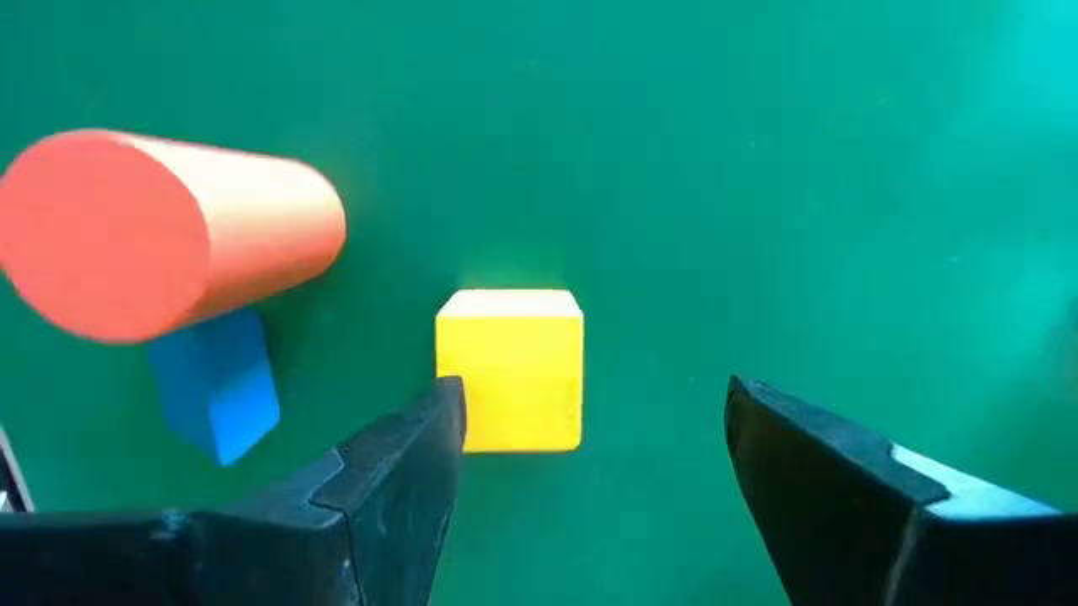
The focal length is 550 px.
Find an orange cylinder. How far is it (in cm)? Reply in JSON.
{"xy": [169, 236], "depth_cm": 7.4}
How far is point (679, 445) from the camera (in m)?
0.15
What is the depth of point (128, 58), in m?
0.12
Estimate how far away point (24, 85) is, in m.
0.12
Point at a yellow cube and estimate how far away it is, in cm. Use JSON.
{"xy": [511, 371], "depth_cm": 11.1}
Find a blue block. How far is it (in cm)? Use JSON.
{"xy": [214, 386], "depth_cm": 11.7}
